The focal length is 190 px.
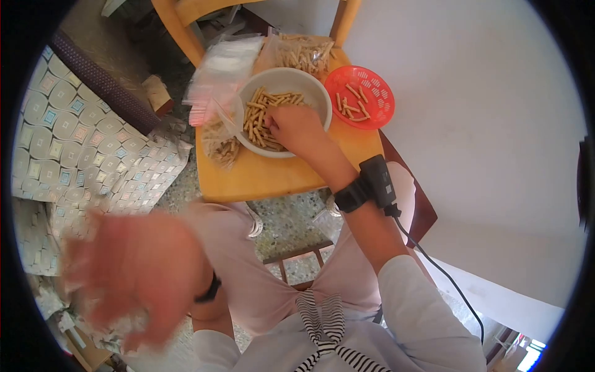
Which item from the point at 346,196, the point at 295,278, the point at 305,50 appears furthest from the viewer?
the point at 295,278

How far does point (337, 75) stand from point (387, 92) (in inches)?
4.90

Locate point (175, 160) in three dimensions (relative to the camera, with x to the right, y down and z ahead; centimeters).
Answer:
(-50.4, -9.5, 63.0)

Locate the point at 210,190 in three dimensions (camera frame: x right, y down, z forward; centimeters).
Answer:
(-20.1, 1.3, 38.6)

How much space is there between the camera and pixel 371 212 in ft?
0.859

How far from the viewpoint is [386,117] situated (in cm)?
37.6

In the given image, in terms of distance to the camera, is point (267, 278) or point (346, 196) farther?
point (267, 278)

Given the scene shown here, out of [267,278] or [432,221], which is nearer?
[267,278]

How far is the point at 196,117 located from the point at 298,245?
25.46 inches

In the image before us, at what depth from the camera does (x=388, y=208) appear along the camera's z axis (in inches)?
9.88

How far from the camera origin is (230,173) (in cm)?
38.0

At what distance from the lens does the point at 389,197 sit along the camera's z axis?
0.246 meters

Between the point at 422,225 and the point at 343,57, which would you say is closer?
the point at 343,57

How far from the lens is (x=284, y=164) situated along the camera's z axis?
0.394 metres

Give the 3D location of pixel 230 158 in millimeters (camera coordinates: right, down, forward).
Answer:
(-148, -54, 368)

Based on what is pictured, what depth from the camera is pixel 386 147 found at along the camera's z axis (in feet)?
2.316

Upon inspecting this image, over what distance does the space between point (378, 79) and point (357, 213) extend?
337 millimetres

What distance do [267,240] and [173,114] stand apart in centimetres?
72.6

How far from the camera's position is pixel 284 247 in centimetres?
80.7

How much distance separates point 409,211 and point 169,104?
62.2 cm

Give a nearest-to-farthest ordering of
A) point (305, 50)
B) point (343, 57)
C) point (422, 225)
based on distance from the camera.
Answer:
point (305, 50) < point (343, 57) < point (422, 225)

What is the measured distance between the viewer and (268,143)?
37.4cm

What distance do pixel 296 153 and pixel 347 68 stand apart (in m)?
0.268
